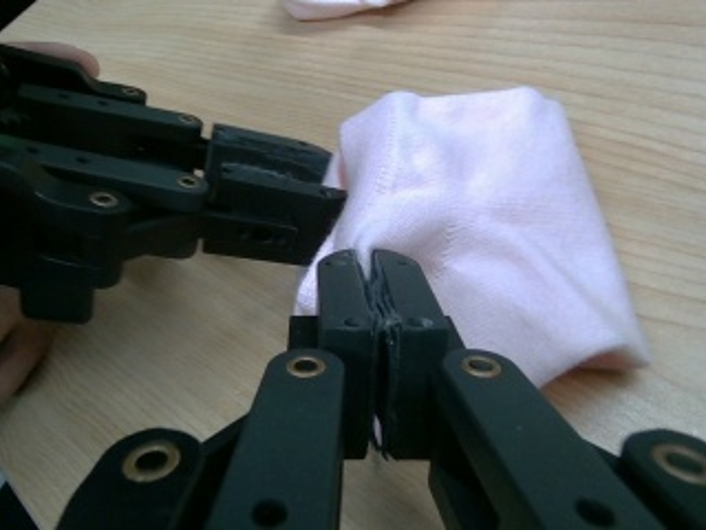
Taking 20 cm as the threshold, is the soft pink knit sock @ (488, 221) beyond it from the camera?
No.

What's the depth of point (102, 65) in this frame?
27.4 cm.

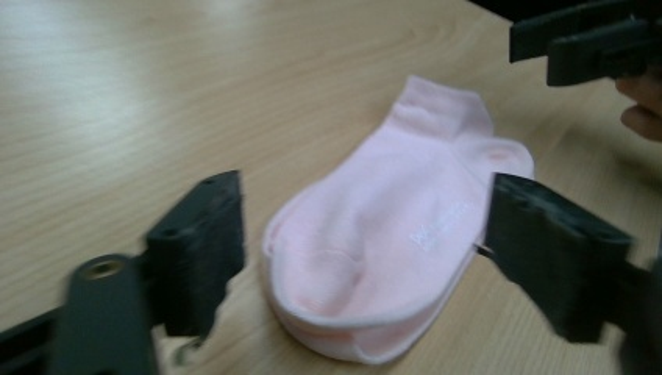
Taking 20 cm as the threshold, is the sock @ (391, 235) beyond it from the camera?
No.

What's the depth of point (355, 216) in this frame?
14.3 cm.

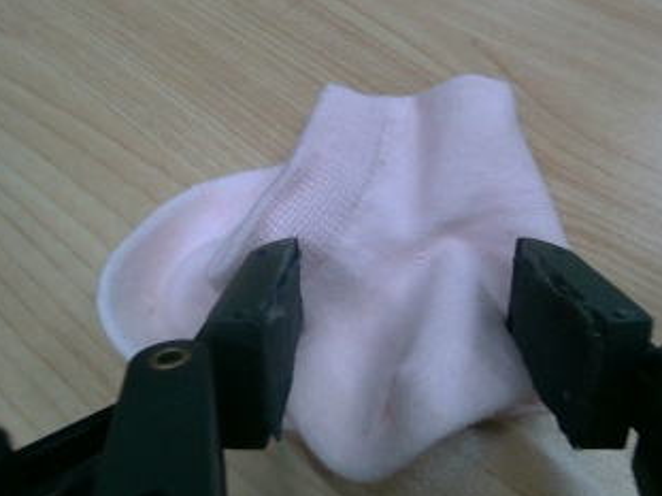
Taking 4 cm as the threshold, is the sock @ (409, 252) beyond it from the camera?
Yes.

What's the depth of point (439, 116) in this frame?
10.1 cm.

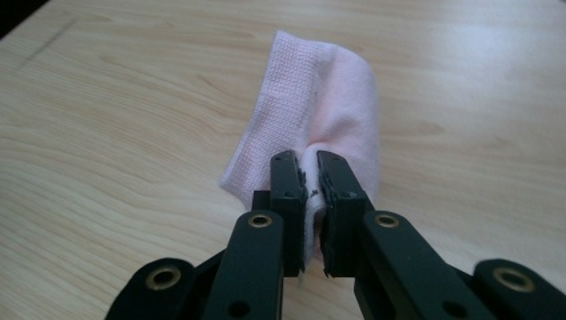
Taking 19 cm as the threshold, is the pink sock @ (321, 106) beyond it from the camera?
No.

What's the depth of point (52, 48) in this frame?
30.9 cm.

